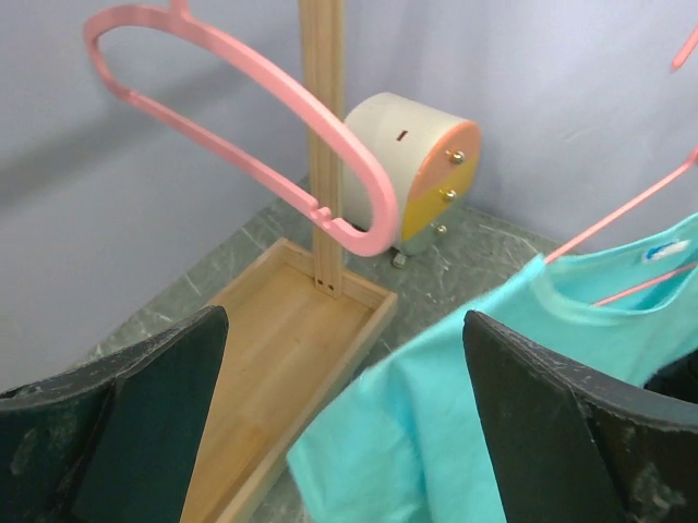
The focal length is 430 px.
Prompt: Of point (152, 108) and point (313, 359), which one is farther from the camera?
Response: point (313, 359)

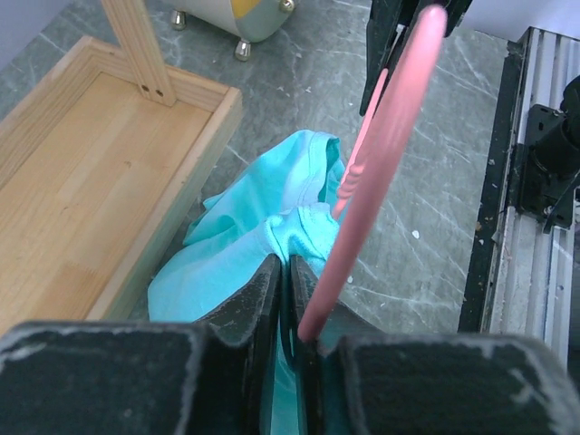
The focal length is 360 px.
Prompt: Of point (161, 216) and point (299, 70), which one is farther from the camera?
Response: point (299, 70)

